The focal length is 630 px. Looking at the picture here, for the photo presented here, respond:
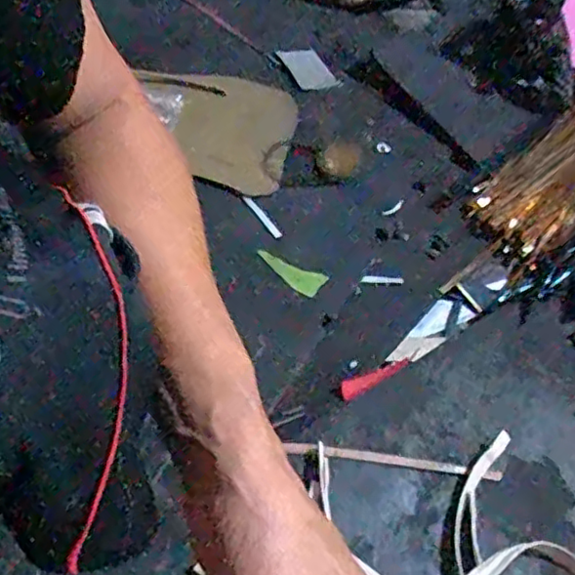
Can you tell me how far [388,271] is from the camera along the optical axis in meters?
0.68

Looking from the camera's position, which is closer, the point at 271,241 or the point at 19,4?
the point at 19,4

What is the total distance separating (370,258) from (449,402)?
176 millimetres

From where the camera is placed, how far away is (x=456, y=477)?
1.769ft

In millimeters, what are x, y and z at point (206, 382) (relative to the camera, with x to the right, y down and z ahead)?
(-38, 44, 296)

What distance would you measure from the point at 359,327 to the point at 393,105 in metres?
0.29

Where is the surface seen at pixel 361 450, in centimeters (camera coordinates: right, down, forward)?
(6.4, 14.1, 55.0)

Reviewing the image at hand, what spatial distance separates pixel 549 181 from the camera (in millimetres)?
690

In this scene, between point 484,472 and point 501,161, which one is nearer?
point 484,472

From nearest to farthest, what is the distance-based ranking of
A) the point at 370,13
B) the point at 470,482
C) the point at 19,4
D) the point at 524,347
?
the point at 19,4, the point at 470,482, the point at 524,347, the point at 370,13

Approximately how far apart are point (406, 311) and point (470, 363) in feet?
0.27

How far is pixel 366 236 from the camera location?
2.284ft

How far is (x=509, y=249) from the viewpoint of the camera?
0.71 meters

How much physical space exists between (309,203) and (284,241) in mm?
63

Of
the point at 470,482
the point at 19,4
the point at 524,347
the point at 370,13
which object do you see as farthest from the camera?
the point at 370,13

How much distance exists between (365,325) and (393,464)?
0.15 metres

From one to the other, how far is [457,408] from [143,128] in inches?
15.52

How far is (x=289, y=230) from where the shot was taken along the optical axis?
68.5cm

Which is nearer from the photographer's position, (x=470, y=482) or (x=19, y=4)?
(x=19, y=4)

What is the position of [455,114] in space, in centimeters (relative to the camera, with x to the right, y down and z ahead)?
(19.8, -20.4, 74.0)

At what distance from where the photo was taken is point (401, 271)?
26.74 inches

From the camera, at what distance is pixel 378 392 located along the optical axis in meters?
0.60

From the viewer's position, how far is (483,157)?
75.1cm
